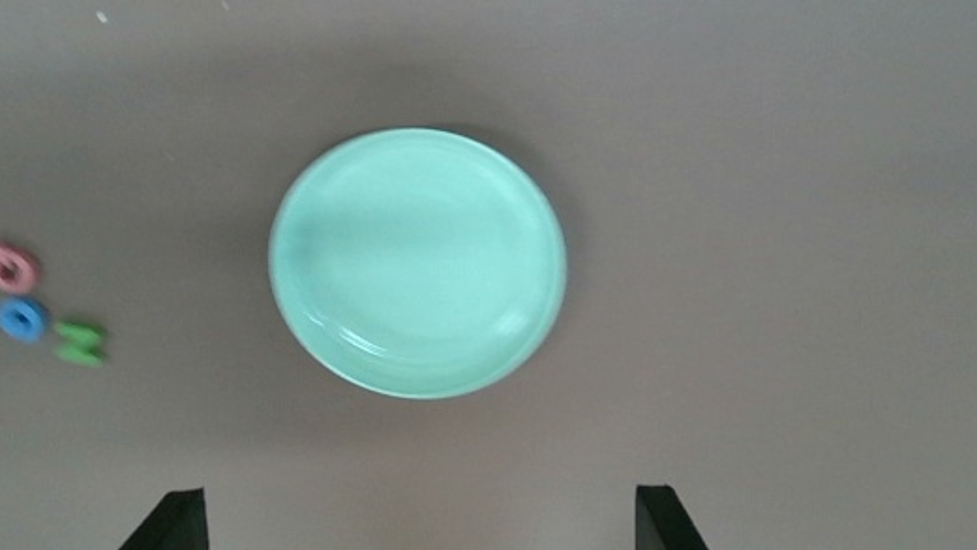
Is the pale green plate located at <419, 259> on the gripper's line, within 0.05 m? yes
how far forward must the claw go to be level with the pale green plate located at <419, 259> around 35.4 cm
